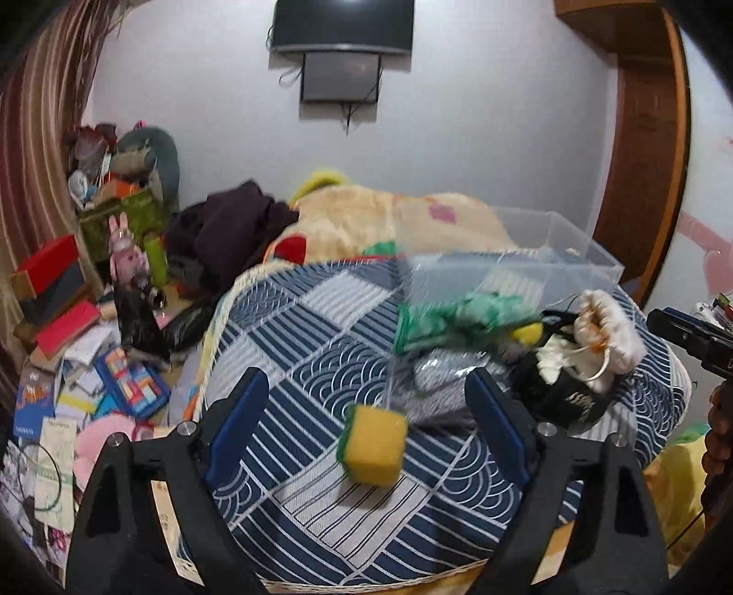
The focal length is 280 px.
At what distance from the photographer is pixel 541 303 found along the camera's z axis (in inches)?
9.83

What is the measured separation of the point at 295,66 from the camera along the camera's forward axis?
1080 mm

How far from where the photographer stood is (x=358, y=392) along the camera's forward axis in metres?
0.209

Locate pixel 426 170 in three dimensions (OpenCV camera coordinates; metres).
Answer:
(0.347, -0.733, 1.505)

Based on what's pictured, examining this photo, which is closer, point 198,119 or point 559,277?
point 559,277

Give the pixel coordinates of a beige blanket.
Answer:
(390, 219)

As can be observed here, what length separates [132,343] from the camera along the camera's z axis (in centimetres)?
39.7

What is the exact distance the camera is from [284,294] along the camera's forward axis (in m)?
0.314

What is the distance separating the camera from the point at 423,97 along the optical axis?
4.119ft

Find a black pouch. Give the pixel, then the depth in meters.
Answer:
(563,398), 0.153 meters

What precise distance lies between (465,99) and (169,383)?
183.3 centimetres

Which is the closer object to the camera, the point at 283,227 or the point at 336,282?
the point at 336,282

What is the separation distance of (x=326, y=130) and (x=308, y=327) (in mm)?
1400

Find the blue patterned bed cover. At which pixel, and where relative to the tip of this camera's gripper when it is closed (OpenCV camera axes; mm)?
(293,366), offset (-63, 26, 99)

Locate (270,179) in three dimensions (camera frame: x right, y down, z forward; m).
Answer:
(-0.542, -0.655, 1.420)

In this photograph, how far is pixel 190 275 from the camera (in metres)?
0.665

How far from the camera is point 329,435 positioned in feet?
0.585

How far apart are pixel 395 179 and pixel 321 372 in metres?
1.502

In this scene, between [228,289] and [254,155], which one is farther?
[254,155]

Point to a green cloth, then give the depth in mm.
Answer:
[458,321], 185 mm

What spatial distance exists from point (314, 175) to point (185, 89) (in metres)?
0.988
